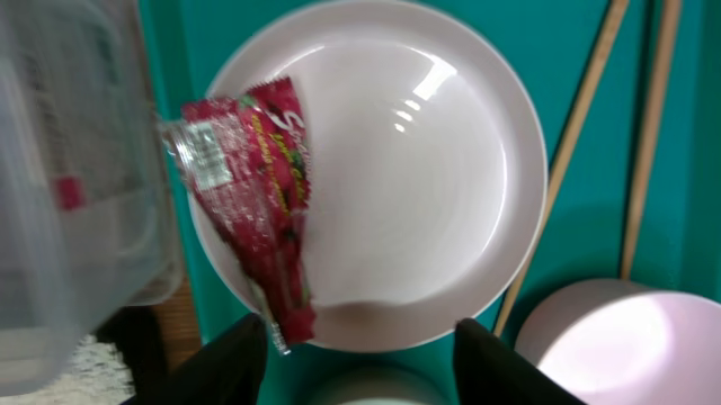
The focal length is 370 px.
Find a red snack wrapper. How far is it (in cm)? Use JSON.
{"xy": [239, 147], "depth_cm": 17.5}
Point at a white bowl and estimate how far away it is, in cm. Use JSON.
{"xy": [620, 338], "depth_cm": 21.4}
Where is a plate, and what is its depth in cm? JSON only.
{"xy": [429, 174], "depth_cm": 20.5}
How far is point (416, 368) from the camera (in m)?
0.233
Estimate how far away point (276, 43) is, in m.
0.180
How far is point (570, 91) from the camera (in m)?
0.198
